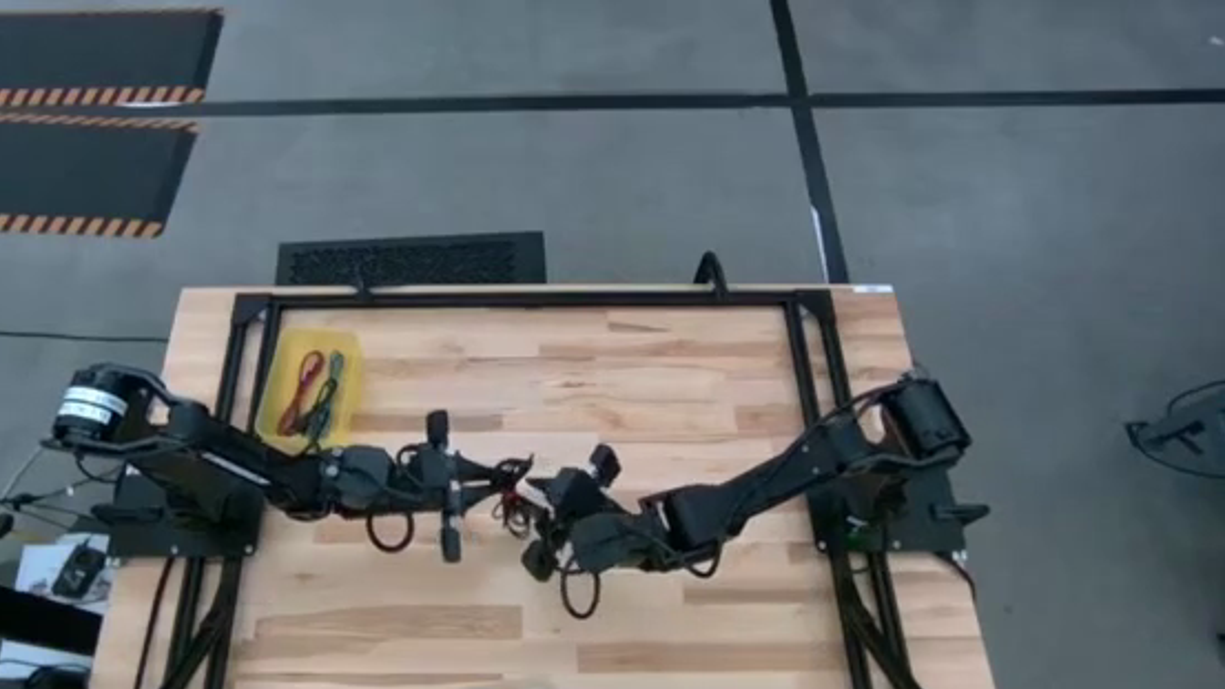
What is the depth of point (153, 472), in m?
0.801
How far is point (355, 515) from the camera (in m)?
0.848
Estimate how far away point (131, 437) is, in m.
0.718
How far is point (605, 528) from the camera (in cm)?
73.5
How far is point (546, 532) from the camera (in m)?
0.859
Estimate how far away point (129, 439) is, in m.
0.714
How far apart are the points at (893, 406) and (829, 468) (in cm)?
9.2
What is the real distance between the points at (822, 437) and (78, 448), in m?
0.715
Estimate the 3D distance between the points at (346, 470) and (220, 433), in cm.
13.5
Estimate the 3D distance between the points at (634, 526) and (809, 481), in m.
0.176
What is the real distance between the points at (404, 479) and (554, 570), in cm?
21.2
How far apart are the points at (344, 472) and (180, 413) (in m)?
0.175
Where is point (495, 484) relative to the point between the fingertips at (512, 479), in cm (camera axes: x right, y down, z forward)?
-2.2, 0.4, -1.5
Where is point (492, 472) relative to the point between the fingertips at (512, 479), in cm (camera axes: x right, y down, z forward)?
-2.5, -1.0, -1.0
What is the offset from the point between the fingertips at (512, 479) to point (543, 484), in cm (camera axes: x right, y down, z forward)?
4.0, 0.7, 1.0
